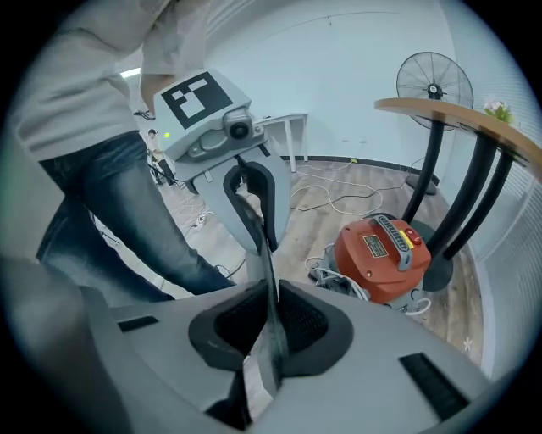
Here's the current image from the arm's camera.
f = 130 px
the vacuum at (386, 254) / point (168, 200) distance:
306.0 cm
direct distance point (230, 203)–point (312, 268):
66.6 cm
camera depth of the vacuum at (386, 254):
22.1 cm
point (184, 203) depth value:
181.1 cm
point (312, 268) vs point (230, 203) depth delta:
54.3 cm
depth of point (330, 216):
96.5 cm
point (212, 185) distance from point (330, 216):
99.4 cm
